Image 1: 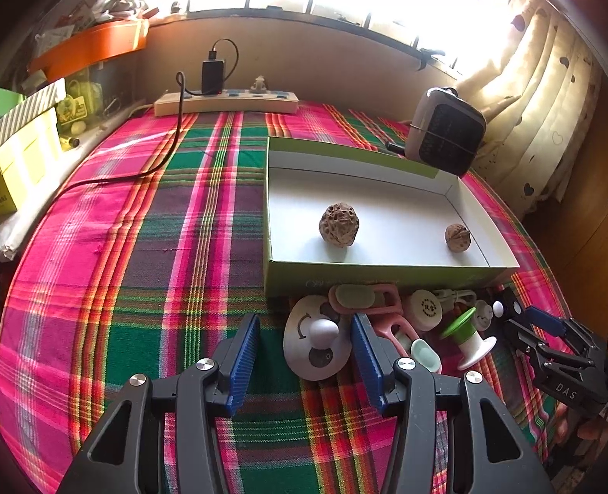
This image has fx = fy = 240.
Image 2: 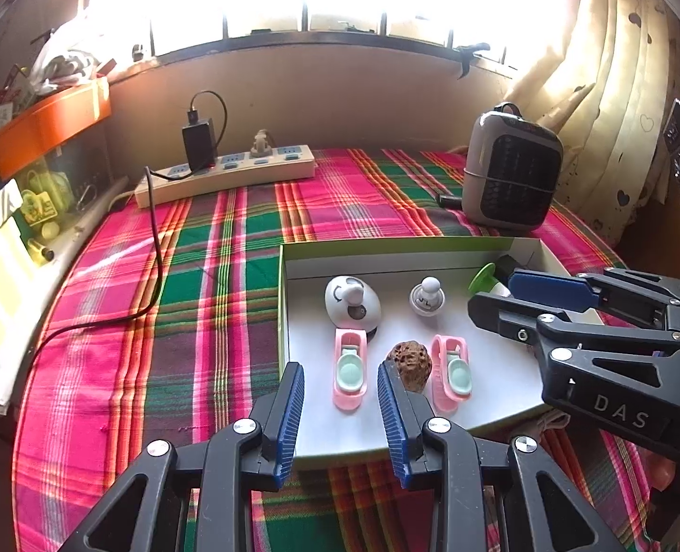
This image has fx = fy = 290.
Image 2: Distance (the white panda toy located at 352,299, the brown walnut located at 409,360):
2 in.
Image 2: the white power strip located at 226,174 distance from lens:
13 in.
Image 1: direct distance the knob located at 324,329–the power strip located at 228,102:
15 in.
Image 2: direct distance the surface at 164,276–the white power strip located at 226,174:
7 in.
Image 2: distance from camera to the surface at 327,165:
16 in.
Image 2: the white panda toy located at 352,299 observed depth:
7 in.
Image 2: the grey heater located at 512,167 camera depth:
10 in.
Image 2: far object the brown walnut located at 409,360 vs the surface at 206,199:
The surface at 206,199.
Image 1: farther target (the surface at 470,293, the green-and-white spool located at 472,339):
The surface at 470,293.
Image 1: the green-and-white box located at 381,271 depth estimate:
5 in.
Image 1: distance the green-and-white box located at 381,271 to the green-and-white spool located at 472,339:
3 in.
